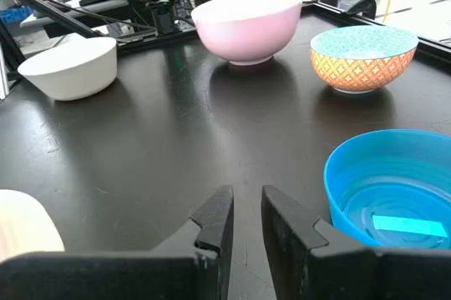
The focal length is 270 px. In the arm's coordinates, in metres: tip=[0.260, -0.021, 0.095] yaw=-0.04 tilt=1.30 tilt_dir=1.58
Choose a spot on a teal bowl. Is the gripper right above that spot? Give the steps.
Teal bowl: pixel (403, 200)
Spot straight below the gripper: below the image
Error right in the image ~ 0.115 m
Error up in the image ~ 0.063 m
Image right, in the arm's axes = (cos(yaw), sin(yaw)) = (cos(-0.04), sin(-0.04)) = (0.999, -0.040)
Image up, in the arm's axes = (-sin(yaw), cos(yaw)) = (0.040, 0.999)
Move = error right * image right + error up * image up = 0.115 * (0.999, -0.040) + 0.063 * (0.040, 0.999) = (0.117, 0.058) m
New position = tip + move = (0.260, -0.021) + (0.117, 0.058) = (0.377, 0.037) m
Length of the move = sqrt(0.117**2 + 0.058**2) = 0.131 m
Lined up (within 0.02 m)? 0.131 >= 0.02, so no
